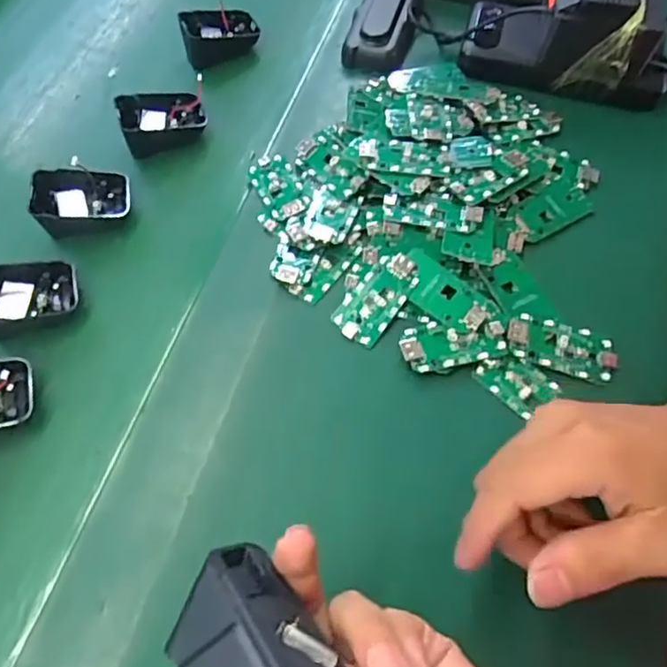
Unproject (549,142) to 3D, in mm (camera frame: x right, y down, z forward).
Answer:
(163, -147, 459)

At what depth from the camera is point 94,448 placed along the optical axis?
37.0cm

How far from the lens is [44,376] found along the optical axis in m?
0.39

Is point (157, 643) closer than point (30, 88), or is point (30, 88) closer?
point (157, 643)

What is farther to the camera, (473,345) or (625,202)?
(625,202)

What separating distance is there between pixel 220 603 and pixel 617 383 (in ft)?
0.89

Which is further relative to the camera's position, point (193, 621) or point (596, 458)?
point (596, 458)

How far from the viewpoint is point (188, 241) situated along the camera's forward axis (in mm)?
440

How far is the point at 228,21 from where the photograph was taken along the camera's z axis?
495mm

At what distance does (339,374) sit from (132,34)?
0.40m

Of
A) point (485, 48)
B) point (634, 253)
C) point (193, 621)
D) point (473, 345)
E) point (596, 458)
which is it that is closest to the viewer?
point (193, 621)

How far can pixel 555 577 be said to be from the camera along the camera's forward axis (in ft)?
0.92

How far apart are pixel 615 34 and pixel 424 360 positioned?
0.28m

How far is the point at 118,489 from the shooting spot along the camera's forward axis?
13.28 inches

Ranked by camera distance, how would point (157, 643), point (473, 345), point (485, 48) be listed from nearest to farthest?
point (157, 643) → point (473, 345) → point (485, 48)

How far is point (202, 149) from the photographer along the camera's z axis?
18.56 inches

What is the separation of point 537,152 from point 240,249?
235 mm

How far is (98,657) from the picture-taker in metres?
0.33

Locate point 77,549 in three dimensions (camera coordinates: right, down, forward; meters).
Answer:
(-0.137, 0.112, 0.328)

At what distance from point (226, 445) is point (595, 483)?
190mm

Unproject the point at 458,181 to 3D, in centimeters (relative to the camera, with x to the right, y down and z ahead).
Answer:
(8.6, -10.7, 41.6)

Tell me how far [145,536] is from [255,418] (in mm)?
86

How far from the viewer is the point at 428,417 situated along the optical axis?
375 mm
